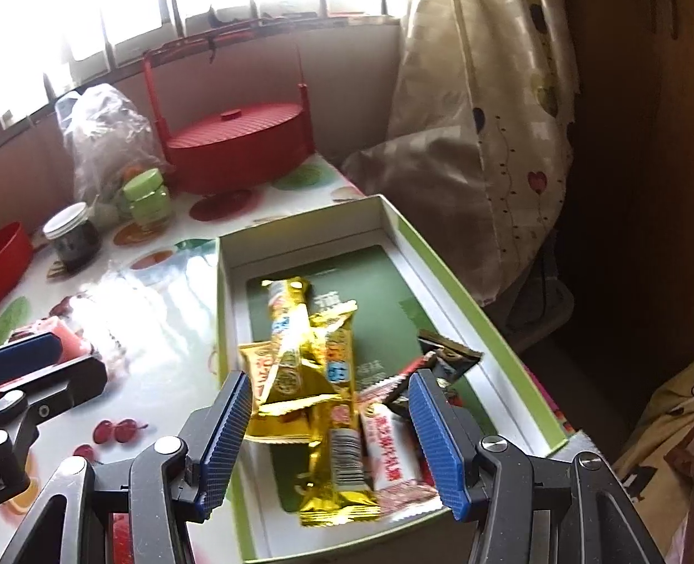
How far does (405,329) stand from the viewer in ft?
0.721

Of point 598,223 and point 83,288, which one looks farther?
point 598,223

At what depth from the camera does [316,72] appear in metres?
0.575

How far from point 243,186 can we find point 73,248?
0.242 m

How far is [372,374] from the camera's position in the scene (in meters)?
0.196

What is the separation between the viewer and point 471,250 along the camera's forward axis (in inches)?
21.66

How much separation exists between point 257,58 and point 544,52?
499mm

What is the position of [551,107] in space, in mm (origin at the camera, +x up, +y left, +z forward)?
(285, -340, 435)

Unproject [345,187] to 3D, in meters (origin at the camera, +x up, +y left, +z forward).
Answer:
(0.112, 0.002, 0.394)

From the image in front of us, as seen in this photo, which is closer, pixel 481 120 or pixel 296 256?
pixel 296 256

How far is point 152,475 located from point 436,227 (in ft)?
1.884

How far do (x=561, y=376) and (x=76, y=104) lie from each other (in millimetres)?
1236

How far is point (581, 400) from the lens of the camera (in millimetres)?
746

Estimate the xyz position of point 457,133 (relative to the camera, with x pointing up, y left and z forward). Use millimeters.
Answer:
(260, -197, 538)

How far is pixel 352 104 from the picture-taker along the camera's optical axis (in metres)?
0.638

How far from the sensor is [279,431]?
0.526 ft

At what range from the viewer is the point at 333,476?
137 mm

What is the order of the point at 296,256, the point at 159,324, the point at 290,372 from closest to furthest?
the point at 290,372
the point at 159,324
the point at 296,256

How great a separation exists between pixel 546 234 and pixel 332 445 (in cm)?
53.3

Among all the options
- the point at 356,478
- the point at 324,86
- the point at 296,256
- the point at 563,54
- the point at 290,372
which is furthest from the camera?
the point at 324,86

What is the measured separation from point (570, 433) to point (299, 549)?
161mm

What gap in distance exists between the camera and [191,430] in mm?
80

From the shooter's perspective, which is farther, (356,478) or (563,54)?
(563,54)
